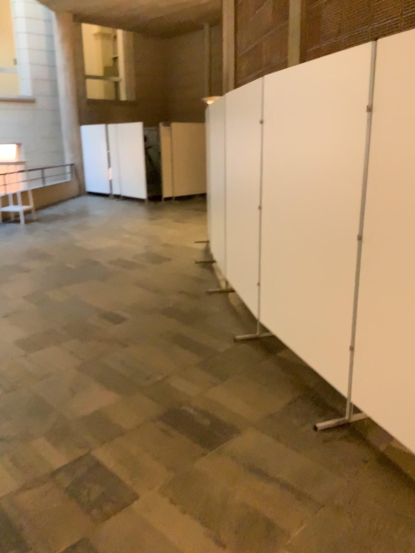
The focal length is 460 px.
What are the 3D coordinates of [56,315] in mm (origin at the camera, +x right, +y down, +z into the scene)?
(-1362, 407, 4188)

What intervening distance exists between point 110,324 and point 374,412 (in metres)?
2.39

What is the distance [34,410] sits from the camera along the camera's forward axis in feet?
8.96

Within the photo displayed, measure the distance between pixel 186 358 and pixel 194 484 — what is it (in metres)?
1.27

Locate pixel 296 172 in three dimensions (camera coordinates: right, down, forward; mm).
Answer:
(549, -599, 2838)

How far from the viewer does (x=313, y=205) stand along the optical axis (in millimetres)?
2682

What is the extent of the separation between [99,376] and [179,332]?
865 mm

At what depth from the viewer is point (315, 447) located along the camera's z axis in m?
2.36

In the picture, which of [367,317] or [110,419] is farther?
[110,419]

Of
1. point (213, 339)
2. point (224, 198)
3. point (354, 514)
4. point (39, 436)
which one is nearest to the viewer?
point (354, 514)

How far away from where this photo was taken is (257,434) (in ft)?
8.09

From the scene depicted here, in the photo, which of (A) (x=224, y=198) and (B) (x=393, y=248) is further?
(A) (x=224, y=198)

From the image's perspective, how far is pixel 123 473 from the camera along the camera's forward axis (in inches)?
86.8

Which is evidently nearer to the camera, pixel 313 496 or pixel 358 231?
pixel 313 496

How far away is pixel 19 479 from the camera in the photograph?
7.15 feet

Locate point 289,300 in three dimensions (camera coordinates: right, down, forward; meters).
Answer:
(0.56, 0.20, 3.12)

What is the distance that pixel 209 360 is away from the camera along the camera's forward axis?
3309 mm

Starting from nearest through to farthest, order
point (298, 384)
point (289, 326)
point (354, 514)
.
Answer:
point (354, 514), point (298, 384), point (289, 326)

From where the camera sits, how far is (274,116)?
3.04 metres

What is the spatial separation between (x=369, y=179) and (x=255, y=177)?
1535 millimetres

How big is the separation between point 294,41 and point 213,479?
2.89 metres

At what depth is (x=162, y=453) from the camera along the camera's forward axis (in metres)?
2.33

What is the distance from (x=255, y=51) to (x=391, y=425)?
11.3 ft
